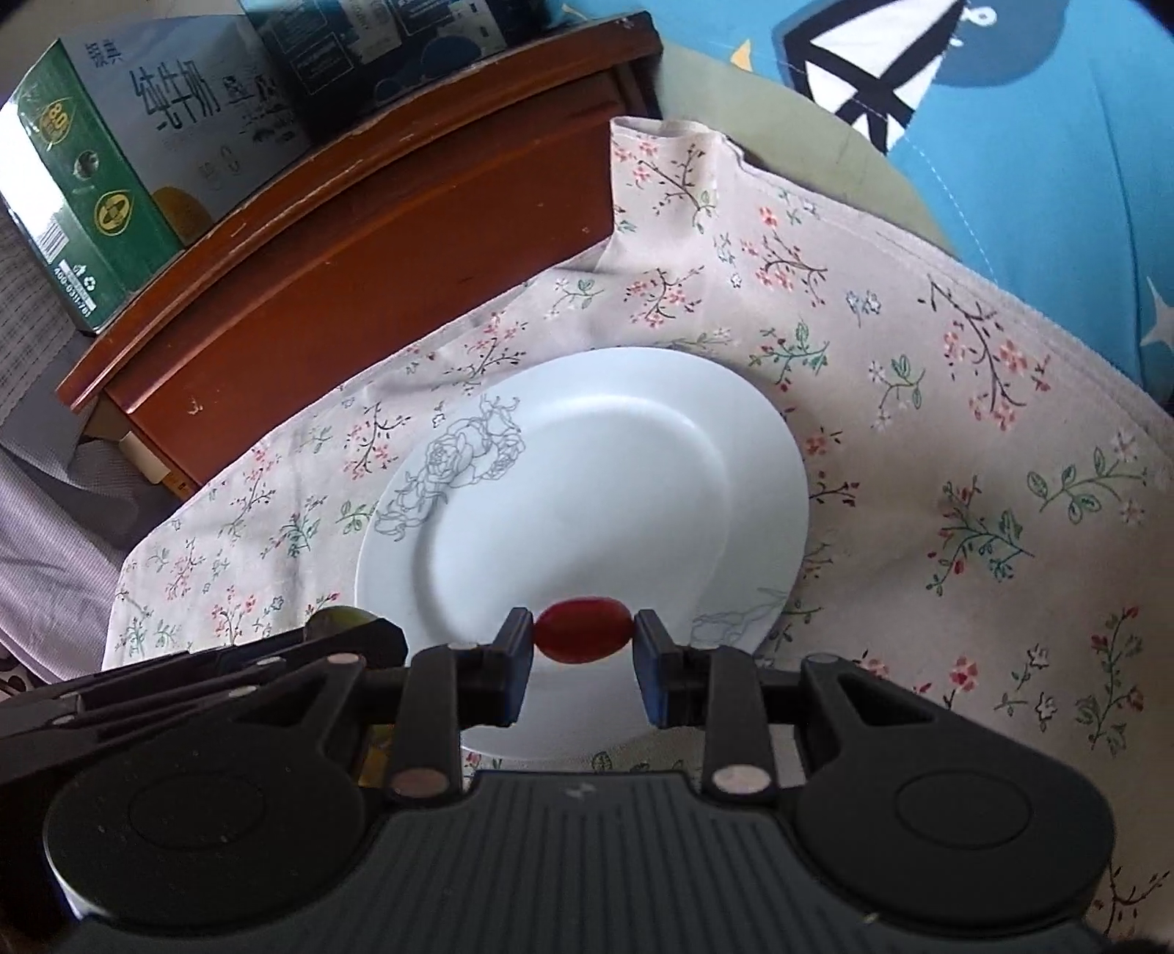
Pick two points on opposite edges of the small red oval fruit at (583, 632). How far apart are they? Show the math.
True size ~ 1.7 cm
Edges: (578, 597), (588, 663)
Size in pixels = sqrt((588 - 578)**2 + (663 - 597)**2) = 67 px
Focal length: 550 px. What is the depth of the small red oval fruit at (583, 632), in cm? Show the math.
Distance = focal length * true size / size in pixels = 550 * 1.7 / 67 = 14.0 cm
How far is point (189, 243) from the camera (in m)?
0.252
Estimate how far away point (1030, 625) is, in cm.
13.8
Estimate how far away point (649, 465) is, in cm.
23.7
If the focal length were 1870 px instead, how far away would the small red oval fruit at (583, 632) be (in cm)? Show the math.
Distance = focal length * true size / size in pixels = 1870 * 1.7 / 67 = 47.4 cm
